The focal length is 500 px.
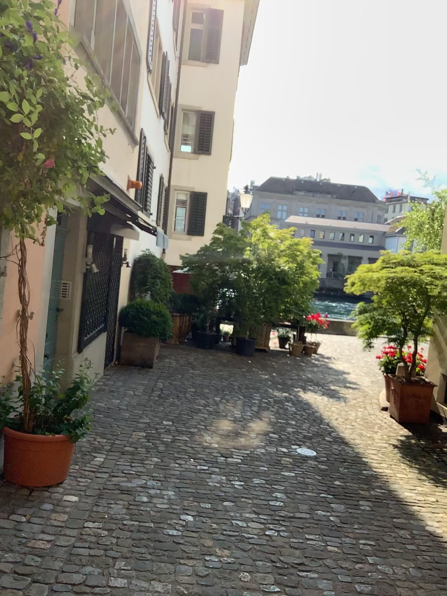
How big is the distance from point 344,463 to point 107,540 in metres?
2.56

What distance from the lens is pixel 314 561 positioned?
9.04ft

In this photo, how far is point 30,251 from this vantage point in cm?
369

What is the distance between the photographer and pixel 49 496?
3.17 m

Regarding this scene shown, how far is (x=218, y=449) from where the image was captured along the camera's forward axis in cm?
456

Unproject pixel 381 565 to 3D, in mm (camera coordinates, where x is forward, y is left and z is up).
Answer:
(2797, -882, -1511)

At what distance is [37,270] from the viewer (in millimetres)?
3855

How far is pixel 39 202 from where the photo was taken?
2729 mm

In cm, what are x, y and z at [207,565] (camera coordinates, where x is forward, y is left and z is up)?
(258, 9, -140)

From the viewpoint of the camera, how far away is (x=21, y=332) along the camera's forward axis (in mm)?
3605

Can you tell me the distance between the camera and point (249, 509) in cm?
330

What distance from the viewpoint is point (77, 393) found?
3574 mm

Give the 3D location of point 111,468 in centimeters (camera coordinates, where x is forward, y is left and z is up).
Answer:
(376, 85, -130)

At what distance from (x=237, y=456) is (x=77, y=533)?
1927 mm
